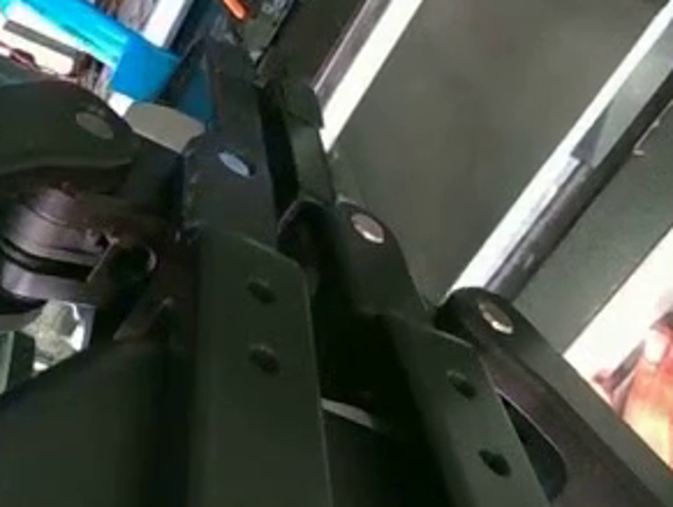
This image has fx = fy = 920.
### what depth is pixel x=618, y=480 at
Its depth is about 11 cm.

### I'd like to know which is nearer the camera: pixel x=276, y=112 or pixel x=179, y=278.
The nearer one is pixel x=179, y=278.

### Determine whether pixel x=466, y=494 or pixel x=438, y=211 is closer to the camera.
That would be pixel x=466, y=494.

